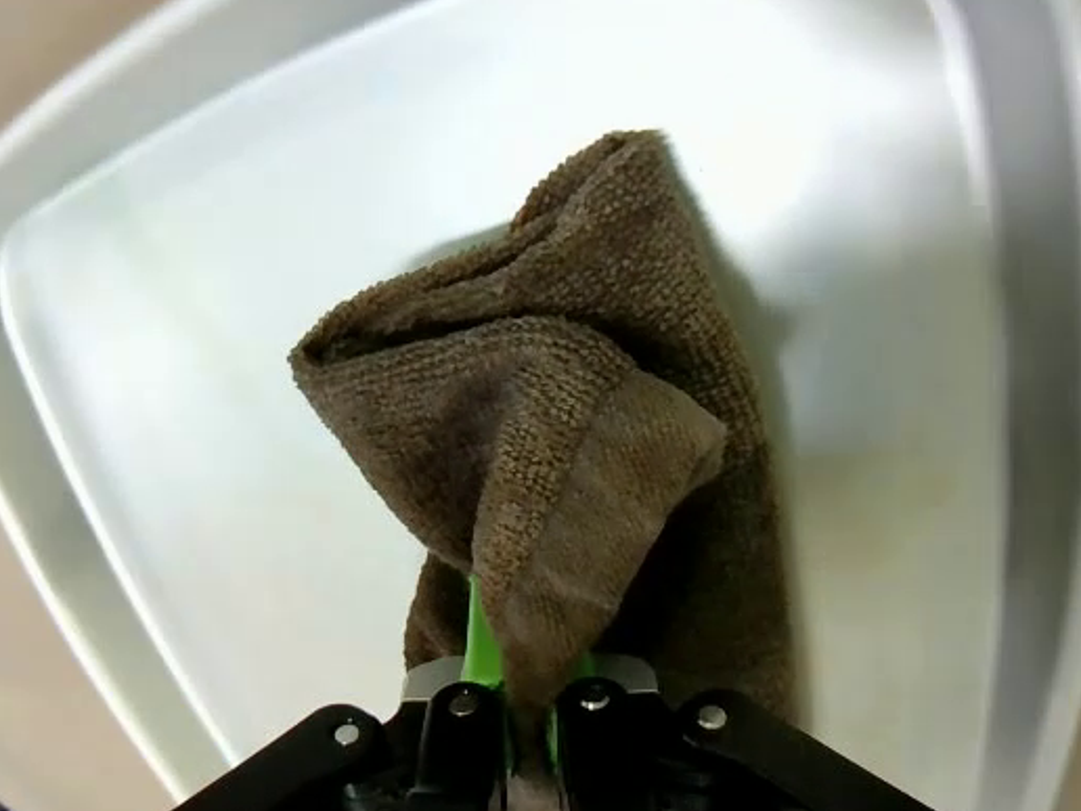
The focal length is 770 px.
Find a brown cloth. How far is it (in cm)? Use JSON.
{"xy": [543, 392], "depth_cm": 11.4}
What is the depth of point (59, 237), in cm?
18.9
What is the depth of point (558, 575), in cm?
10.9
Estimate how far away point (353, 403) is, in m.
0.13
